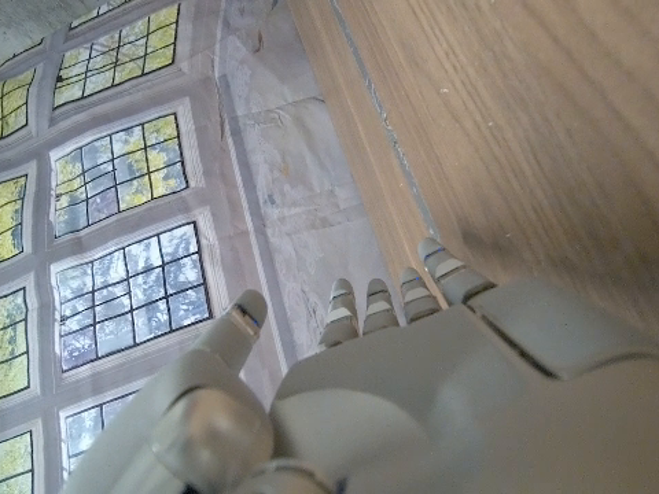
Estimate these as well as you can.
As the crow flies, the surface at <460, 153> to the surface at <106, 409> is 0.606 meters.
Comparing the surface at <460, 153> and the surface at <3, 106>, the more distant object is the surface at <3, 106>.
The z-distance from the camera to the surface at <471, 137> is 0.167 meters.
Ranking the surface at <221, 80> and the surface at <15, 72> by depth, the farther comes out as the surface at <15, 72>.
